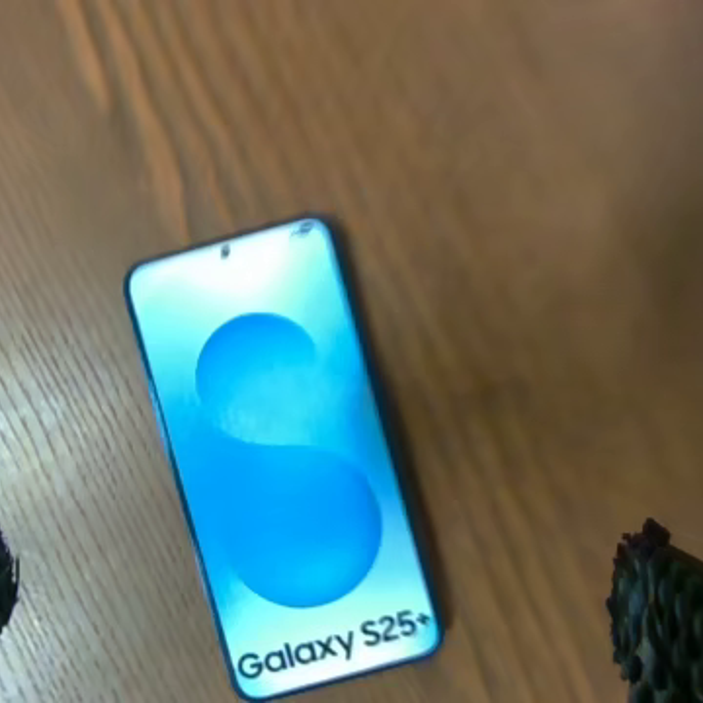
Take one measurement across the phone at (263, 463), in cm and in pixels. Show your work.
Physical size ≈ 7.4 cm
Opposite edges: (178, 487), (386, 430)
Size in pixels = √((386 − 178)² + (487 − 430)²) = 216 px
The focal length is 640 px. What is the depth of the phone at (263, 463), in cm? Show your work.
Distance = focal length × physical size ÷ size in pixels = 640 × 7.4 ÷ 216 = 21.9 cm
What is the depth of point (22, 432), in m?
0.228
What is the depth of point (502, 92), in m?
0.234
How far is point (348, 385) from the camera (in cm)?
22.1
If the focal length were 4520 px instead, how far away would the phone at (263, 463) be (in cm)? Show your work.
Distance = focal length × physical size ÷ size in pixels = 4520 × 7.4 ÷ 216 = 154.9 cm
